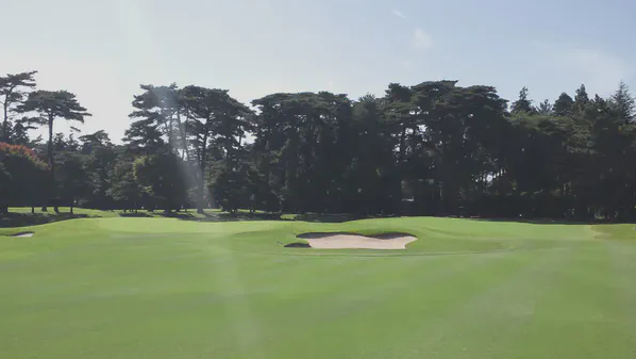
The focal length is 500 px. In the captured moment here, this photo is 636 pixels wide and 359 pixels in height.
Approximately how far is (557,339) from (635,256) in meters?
11.4

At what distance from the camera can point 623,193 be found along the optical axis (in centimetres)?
5499

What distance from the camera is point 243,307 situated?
1006 centimetres

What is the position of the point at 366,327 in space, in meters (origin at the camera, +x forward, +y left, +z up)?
(8.41, -0.82, -2.50)

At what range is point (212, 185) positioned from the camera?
219 feet

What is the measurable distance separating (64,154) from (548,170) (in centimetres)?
6791

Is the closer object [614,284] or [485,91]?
[614,284]

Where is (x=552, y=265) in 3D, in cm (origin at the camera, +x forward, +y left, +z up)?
(1475, -708, -260)

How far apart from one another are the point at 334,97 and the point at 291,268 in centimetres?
5126

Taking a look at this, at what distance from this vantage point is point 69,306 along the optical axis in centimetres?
1042

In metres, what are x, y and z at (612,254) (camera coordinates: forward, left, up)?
(17.33, -10.48, -2.65)

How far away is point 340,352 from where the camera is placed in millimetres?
7191

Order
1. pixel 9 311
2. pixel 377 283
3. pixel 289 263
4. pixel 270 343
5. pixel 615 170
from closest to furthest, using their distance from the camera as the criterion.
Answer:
pixel 270 343 → pixel 9 311 → pixel 377 283 → pixel 289 263 → pixel 615 170

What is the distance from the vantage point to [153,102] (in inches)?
2663

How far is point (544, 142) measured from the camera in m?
60.7

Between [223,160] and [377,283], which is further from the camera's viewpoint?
[223,160]

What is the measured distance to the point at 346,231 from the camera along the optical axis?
29347mm

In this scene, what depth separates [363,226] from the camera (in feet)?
105

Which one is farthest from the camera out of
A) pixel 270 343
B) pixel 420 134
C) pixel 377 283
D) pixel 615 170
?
pixel 420 134

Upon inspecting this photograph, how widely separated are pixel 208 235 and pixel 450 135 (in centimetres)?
4111

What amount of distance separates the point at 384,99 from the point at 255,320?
65.1m

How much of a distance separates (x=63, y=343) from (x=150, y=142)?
63507 mm
